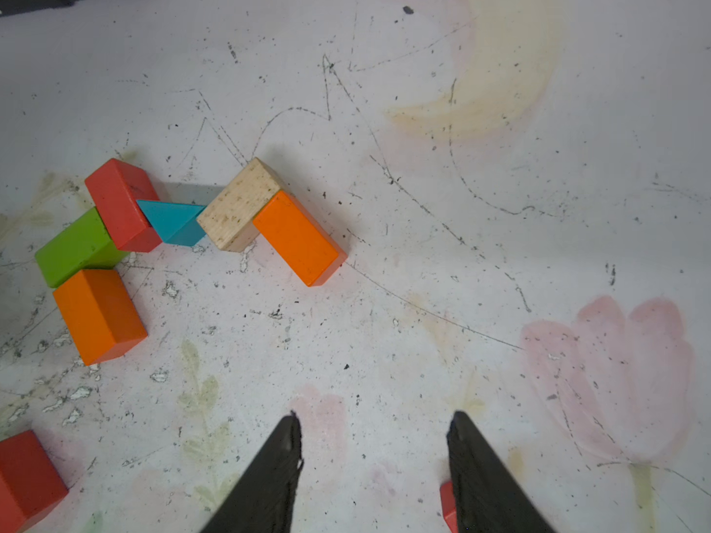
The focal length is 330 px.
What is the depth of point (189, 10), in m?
0.280
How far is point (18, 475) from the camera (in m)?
0.246
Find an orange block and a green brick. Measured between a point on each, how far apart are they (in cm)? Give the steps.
Orange block: pixel (96, 306), depth ≈ 23.8 cm
Green brick: pixel (83, 247), depth ≈ 24.4 cm
Difference in the image plane ≈ 4.2 cm
Depth difference = 24.4 − 23.8 = 0.6 cm
Total distance = √(difference in the image plane² + depth difference²) = √(4.2² + 0.6²) = 4.2 cm
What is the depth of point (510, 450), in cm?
22.0
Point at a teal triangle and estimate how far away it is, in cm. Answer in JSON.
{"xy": [171, 217], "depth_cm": 23.5}
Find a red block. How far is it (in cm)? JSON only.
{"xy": [118, 184], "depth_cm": 24.3}
